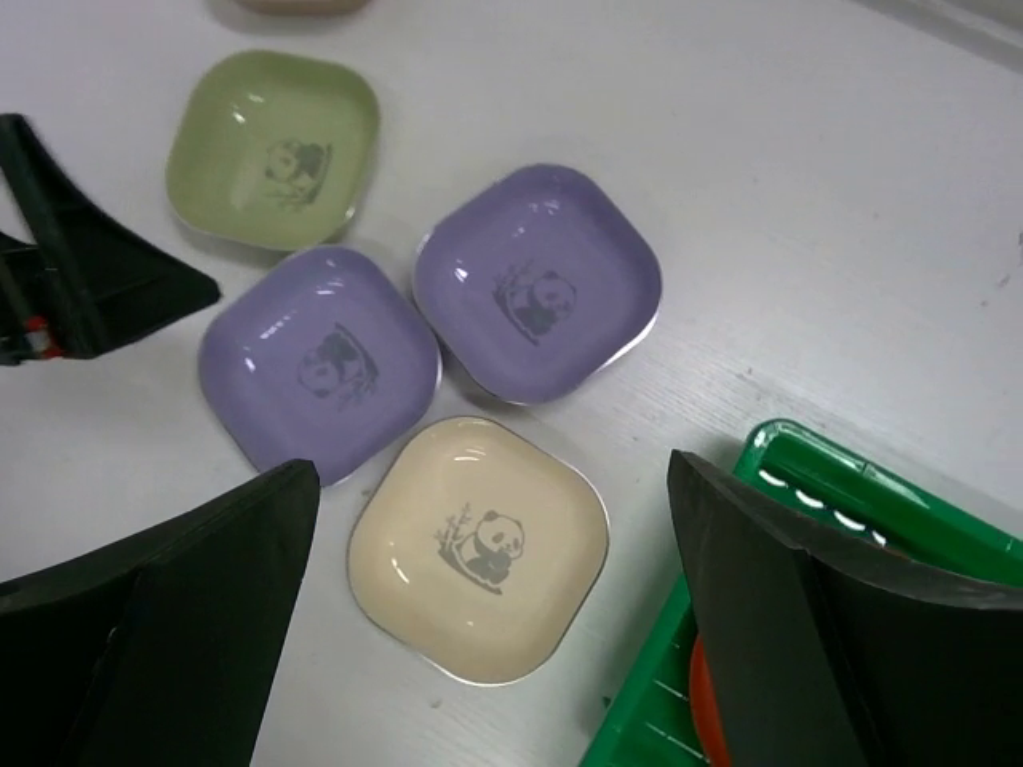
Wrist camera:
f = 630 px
Say someone nudges the red round plate at (708, 735) straight away from the middle of the picture. Would it slide left or right?
Answer: right
If you kept only the pixel columns with index below width / 2, would the lavender plate at (322, 363) still be visible?
Answer: yes
